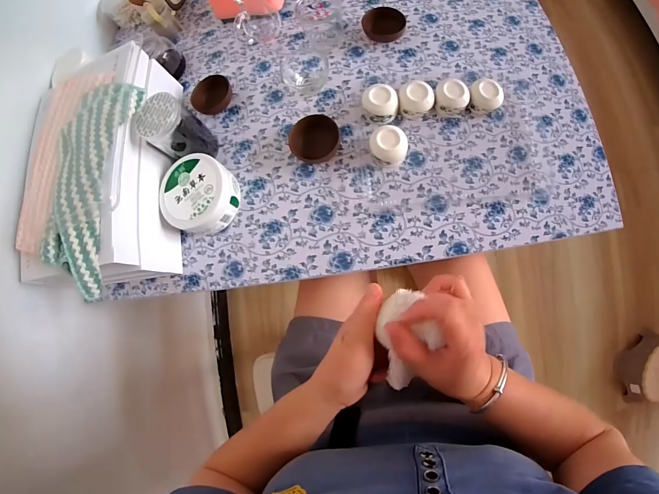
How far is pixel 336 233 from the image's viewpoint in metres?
0.420

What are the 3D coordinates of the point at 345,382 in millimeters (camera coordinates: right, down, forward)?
(12, 107, 268)

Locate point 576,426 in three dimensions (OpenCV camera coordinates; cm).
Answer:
(23.1, 17.3, 24.6)

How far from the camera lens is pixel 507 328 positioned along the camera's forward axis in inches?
15.37

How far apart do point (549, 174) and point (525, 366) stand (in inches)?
9.75

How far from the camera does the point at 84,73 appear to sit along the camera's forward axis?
0.355 metres

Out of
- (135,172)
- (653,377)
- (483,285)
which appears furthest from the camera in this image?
(653,377)

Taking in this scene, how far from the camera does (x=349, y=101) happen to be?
440mm

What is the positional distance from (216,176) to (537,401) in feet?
1.355

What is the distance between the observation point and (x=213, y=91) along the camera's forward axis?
0.446m

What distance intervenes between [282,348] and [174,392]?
0.436 m

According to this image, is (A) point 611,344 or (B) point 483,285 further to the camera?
(A) point 611,344

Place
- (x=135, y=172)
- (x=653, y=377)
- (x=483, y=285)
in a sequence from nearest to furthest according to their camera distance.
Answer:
(x=135, y=172)
(x=483, y=285)
(x=653, y=377)

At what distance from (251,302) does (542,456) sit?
0.893 m

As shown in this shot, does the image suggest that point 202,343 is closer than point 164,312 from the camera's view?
No

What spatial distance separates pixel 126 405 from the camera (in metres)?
0.552

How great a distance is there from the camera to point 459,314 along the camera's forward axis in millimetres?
232

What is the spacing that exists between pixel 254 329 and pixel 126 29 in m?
0.882

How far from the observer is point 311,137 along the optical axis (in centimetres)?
41.5

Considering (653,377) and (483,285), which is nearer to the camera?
(483,285)

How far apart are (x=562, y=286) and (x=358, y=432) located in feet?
2.841

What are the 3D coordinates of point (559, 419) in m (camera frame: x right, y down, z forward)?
(0.208, 0.161, 0.250)

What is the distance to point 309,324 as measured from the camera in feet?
1.493
